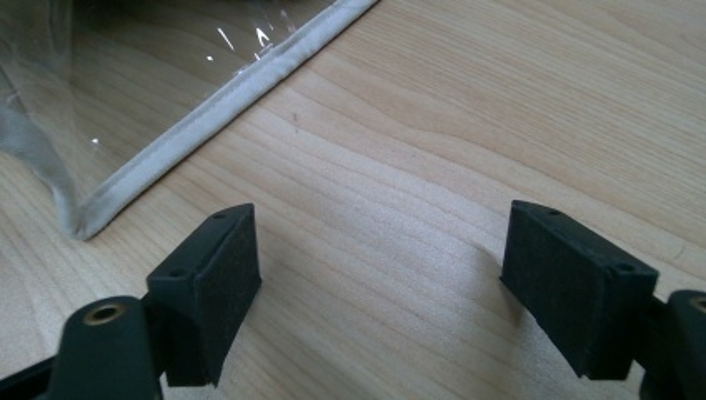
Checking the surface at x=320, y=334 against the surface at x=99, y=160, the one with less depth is the surface at x=320, y=334.
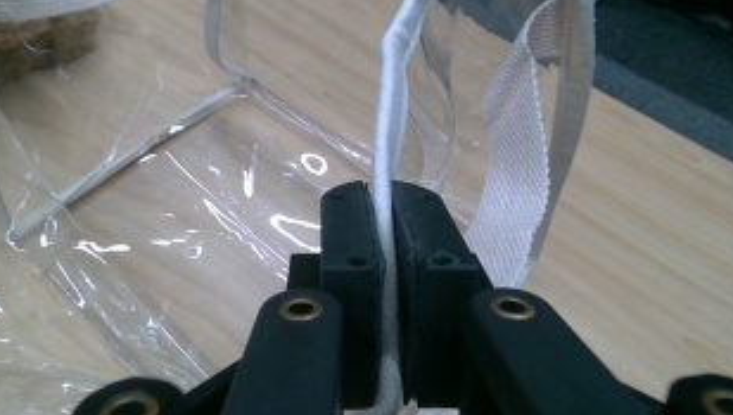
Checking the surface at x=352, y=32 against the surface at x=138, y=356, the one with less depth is the surface at x=138, y=356.
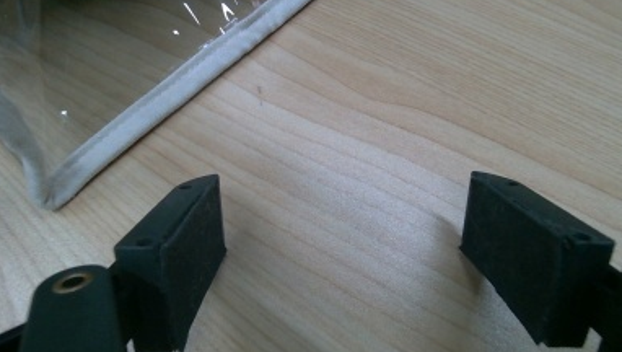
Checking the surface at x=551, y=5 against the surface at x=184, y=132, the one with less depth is the surface at x=184, y=132.
